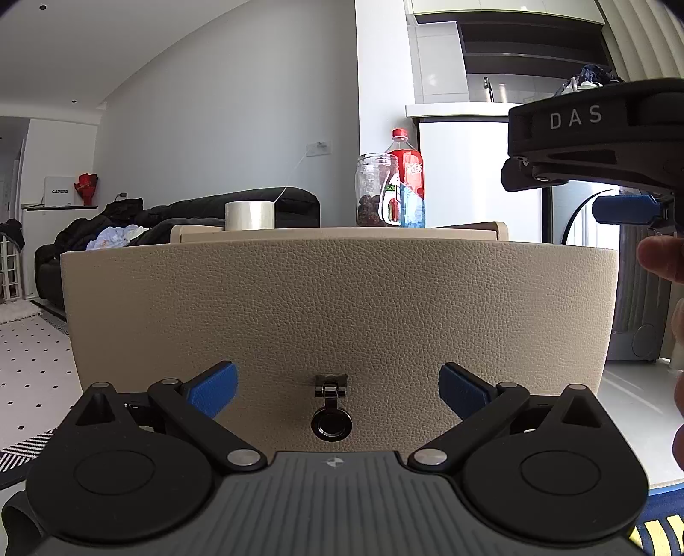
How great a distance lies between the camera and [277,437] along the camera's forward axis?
0.181m

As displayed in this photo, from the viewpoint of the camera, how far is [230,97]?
2.094 metres

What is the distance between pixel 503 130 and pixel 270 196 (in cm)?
121.8

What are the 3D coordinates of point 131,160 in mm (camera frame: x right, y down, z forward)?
(-2265, -1393, 2760)

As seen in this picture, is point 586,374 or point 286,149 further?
point 286,149

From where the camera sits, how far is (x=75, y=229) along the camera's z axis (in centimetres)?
161.0

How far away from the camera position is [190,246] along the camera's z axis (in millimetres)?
166

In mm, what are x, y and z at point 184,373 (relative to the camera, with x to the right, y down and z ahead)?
(-96, 53, 177)

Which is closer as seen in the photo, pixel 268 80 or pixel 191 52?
pixel 268 80

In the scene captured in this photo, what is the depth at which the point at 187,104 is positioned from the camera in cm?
229.4

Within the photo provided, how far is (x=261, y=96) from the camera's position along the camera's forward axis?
6.506 feet

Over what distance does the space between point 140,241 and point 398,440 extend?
121.5 cm

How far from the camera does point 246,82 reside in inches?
79.31

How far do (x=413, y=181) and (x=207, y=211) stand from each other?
5.630 feet

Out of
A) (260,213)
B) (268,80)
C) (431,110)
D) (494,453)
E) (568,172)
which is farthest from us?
(268,80)

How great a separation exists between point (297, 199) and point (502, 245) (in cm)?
162.7

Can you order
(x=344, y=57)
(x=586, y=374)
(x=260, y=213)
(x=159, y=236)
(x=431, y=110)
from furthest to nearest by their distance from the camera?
(x=344, y=57)
(x=431, y=110)
(x=159, y=236)
(x=260, y=213)
(x=586, y=374)

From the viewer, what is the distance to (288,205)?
165.6 cm

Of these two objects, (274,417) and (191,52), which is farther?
(191,52)

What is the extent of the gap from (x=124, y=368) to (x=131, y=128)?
12.534 feet

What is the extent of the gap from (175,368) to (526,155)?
0.212 meters

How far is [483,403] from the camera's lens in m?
0.092

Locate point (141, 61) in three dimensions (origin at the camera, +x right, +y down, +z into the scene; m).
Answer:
(-2.195, -2.517, 2.366)
